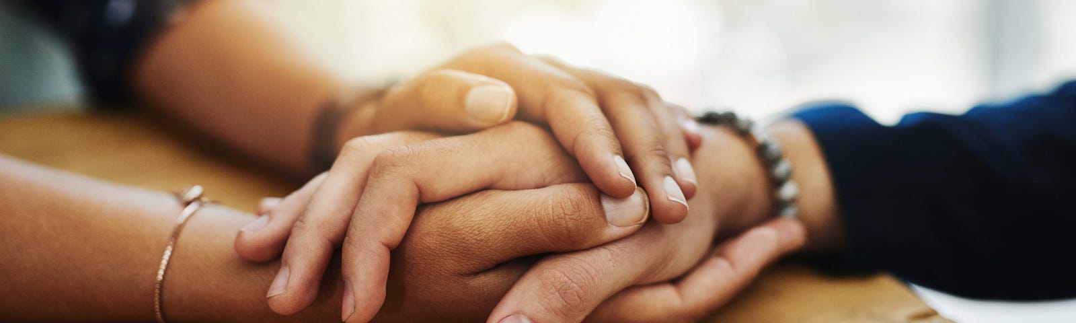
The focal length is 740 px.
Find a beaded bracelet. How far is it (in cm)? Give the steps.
Pixel: (766, 156)
Edges: (726, 111), (799, 213)
Span in the image = sqrt((799 - 726)^2 + (213 - 111)^2) = 125 px
Real span: about 6.3 cm
Depth = focal length * real span / span in the image = 740 * 6.3 / 125 = 37.3 cm
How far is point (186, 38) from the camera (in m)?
0.540
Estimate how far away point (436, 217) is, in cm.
28.2
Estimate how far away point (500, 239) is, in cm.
27.6
